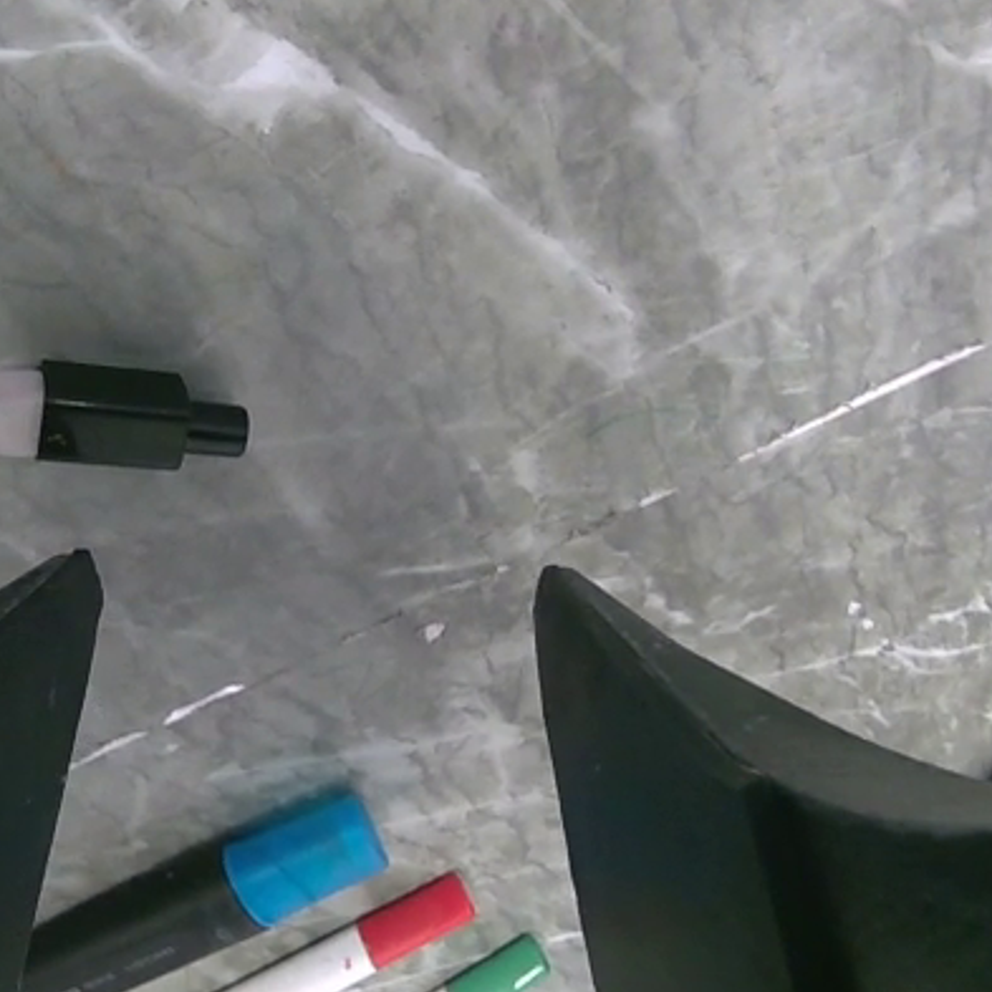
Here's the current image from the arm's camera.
[request] After turning this image 90 degrees to the left, is the blue cap at 316,849 in the top or bottom half?
[reply] bottom
[request] Which image half, left or right, should the arm drop a lid in so it shares a side with the blue cap at 316,849?
[reply] left
